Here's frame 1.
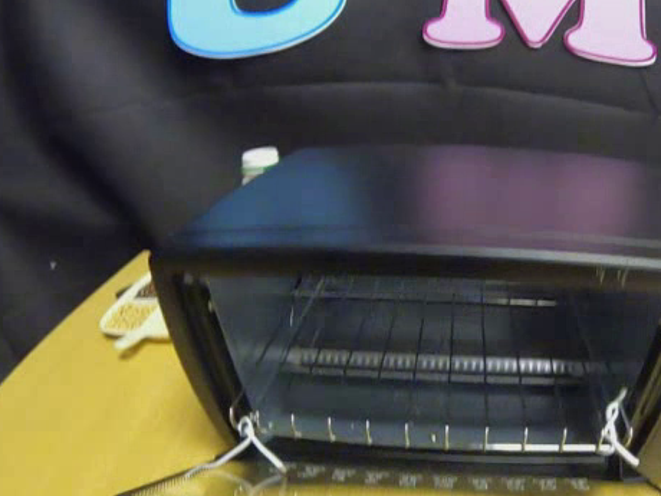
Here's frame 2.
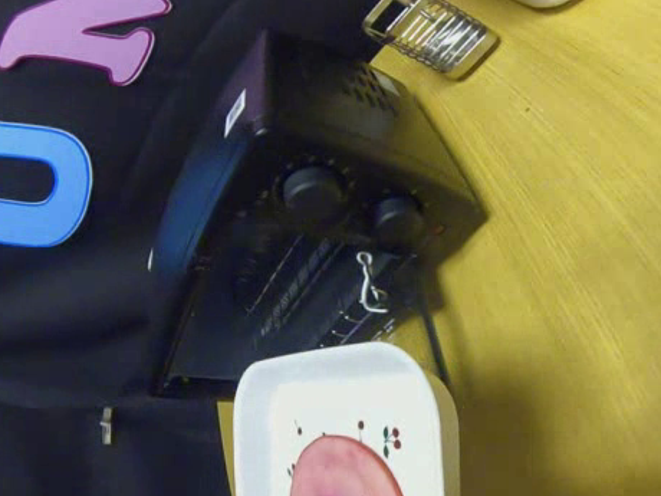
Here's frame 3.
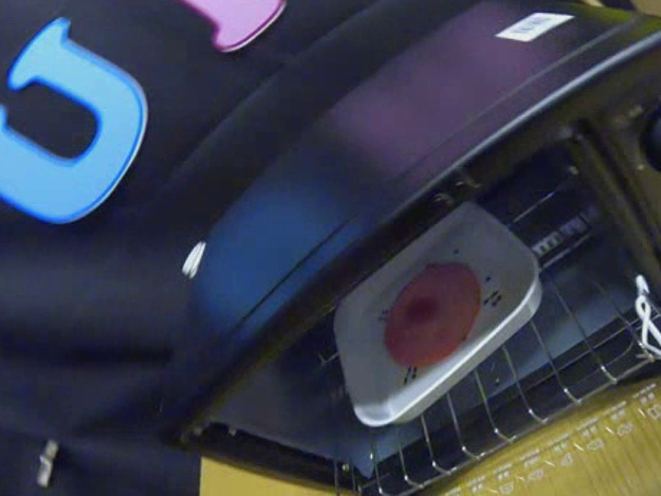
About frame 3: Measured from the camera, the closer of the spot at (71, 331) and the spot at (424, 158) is the spot at (424, 158).
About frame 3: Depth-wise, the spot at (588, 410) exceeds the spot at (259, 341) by 4.6 centimeters.
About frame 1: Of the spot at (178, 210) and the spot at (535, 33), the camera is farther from the spot at (178, 210).
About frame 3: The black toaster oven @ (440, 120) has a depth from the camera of 18.3 centimeters.
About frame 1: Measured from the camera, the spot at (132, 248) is 86.8 centimeters away.
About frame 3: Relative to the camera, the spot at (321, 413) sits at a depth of 31.5 centimeters.
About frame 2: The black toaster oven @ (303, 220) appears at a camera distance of 29.8 centimeters.
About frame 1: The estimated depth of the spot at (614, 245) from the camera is 18.4 centimeters.
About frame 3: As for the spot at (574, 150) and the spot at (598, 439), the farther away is the spot at (598, 439).
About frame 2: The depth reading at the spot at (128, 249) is 94.3 centimeters.
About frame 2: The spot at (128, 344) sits 109.4 centimeters from the camera.
